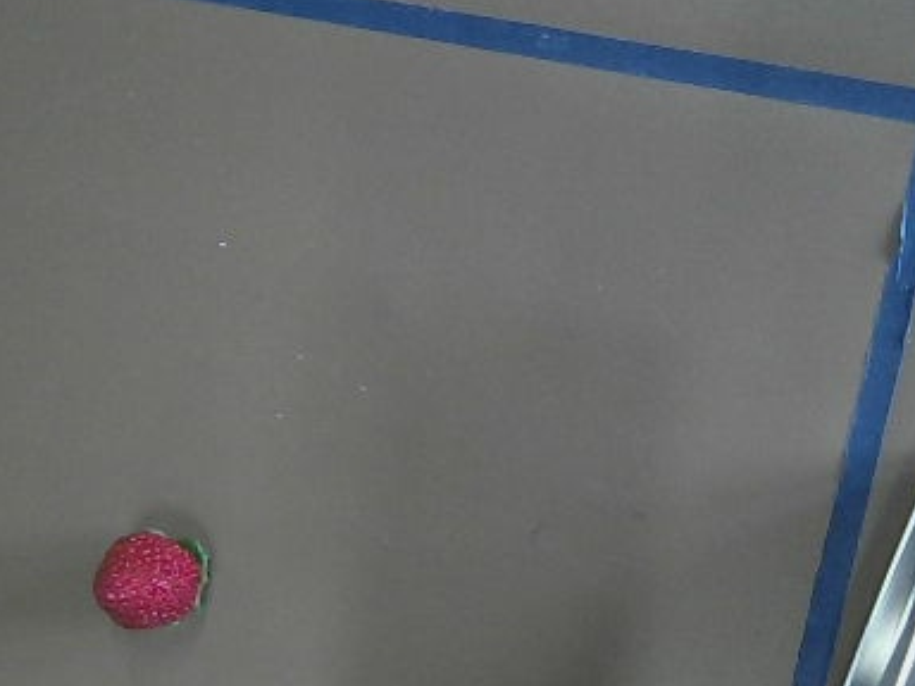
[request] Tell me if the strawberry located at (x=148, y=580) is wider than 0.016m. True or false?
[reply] True
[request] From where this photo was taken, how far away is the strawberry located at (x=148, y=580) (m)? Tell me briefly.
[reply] The z-distance from the camera to the strawberry located at (x=148, y=580) is 0.340m.
